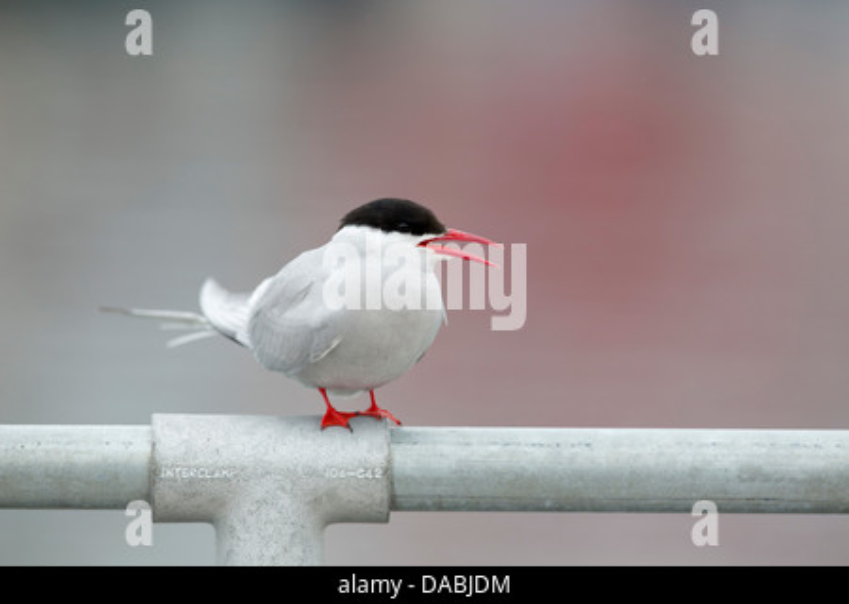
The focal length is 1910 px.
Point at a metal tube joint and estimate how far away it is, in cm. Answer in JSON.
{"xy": [268, 482], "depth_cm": 91.7}
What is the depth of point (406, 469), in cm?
92.7
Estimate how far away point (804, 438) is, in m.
0.912
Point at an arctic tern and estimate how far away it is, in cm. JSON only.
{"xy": [338, 304], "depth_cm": 110.2}
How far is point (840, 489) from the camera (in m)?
0.912
